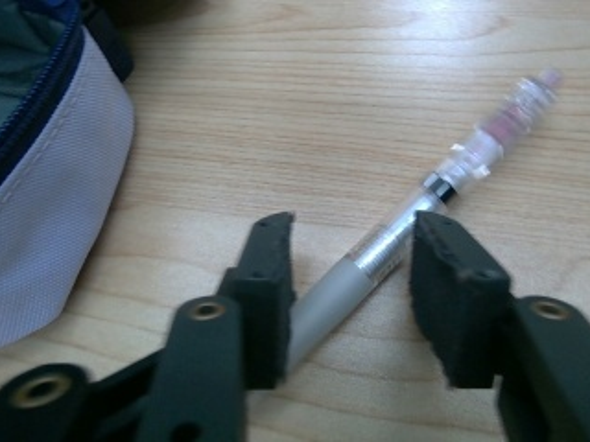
**Please tell me the depth of the pen at pixel (410, 229) as seen from the camera. I need it in cm. Write numbers in words.**
Nine centimetres.

**Camera distance of the open pencil case at pixel (13, 185)? I need it in cm. Write numbers in words.**
Nine centimetres.

**Would point (412, 337) be more than 20 centimetres from the camera in this shot?**
No.

**What's the camera depth reading for point (257, 393)? I need it in cm. Write numbers in words.**
Ten centimetres.

**Estimate the distance from the camera to point (384, 242). I need it in cm. Write numbers in words.**
Nine centimetres.

**Please tell me the depth of point (214, 242) as seen from the camera. I need it in cm. Write numbers in words.**
Twelve centimetres.

